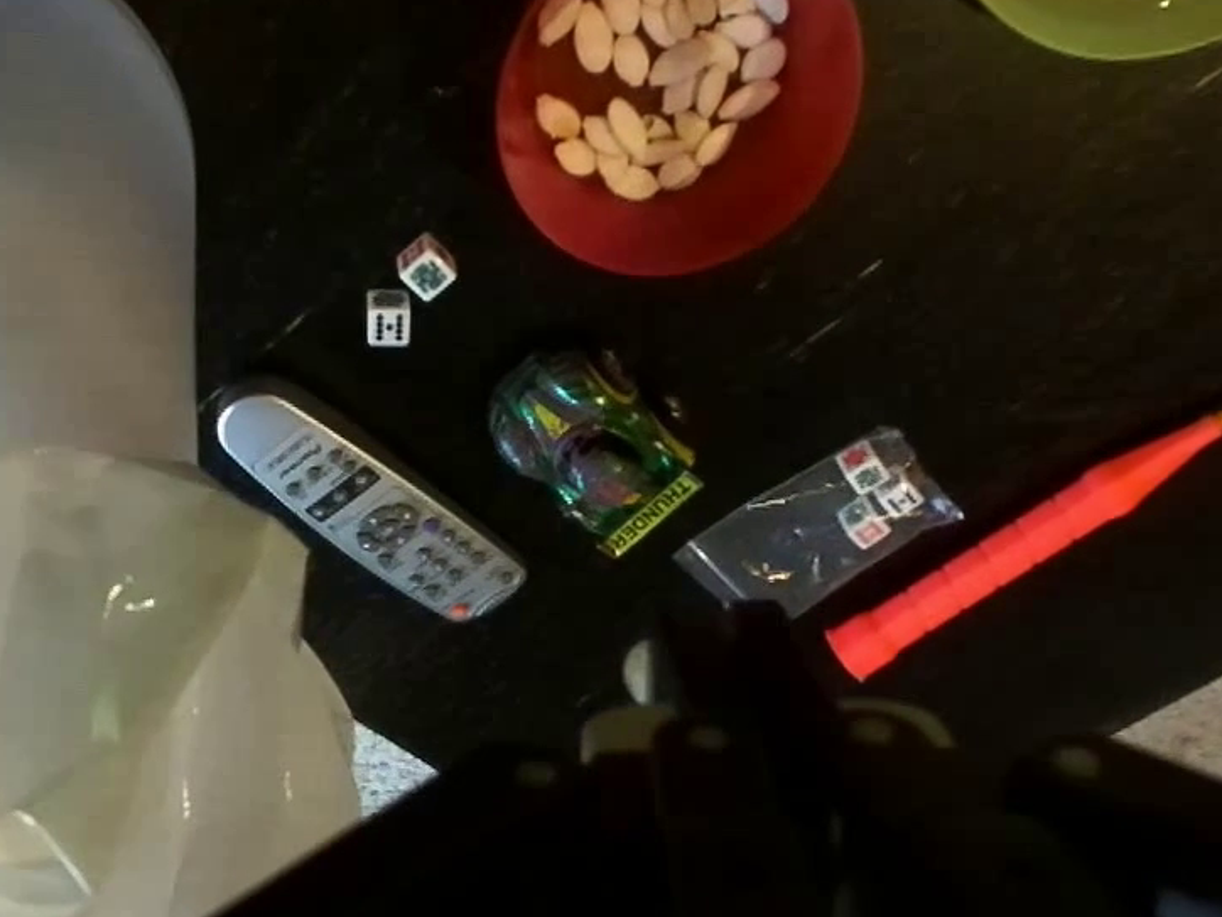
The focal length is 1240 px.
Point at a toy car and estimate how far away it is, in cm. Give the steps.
Location: (588, 438)
Opposite edges: (520, 363), (656, 524)
Apparent size = sqrt((656 - 520)^2 + (524 - 363)^2) = 211 px
Actual size ≈ 8.7 cm
Distance = focal length * actual size / apparent size = 1240 * 8.7 / 211 = 51.1 cm
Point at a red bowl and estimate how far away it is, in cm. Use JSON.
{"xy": [681, 244], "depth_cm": 44.8}
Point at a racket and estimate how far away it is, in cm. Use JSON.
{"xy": [1016, 551], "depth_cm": 59.4}
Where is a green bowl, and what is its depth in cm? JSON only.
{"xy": [1168, 10], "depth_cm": 44.2}
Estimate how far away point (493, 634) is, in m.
0.616
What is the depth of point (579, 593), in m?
0.602
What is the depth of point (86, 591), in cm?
17.7
